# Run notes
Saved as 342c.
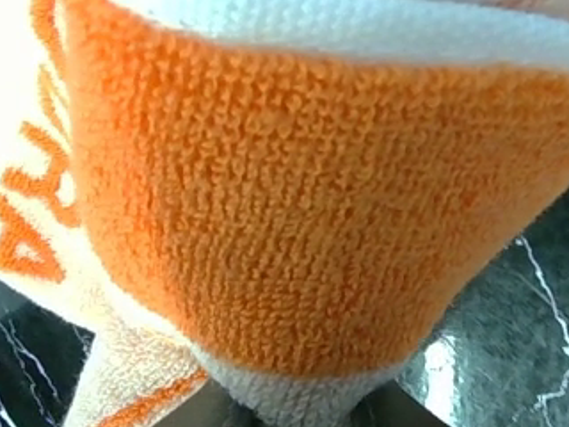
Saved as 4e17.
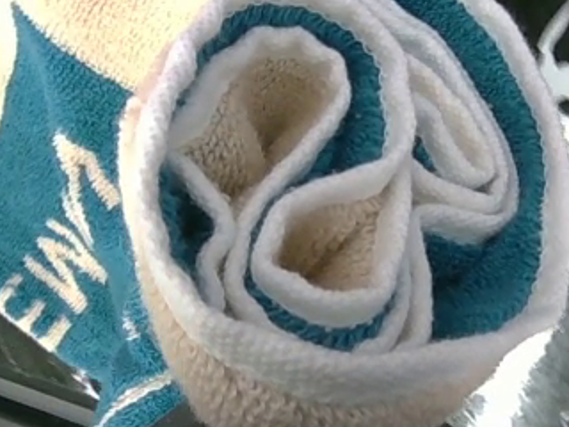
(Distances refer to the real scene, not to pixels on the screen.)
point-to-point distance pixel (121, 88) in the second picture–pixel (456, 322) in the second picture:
98 mm
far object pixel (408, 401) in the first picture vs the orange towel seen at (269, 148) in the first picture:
pixel (408, 401) in the first picture
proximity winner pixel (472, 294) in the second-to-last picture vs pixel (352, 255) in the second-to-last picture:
pixel (352, 255) in the second-to-last picture
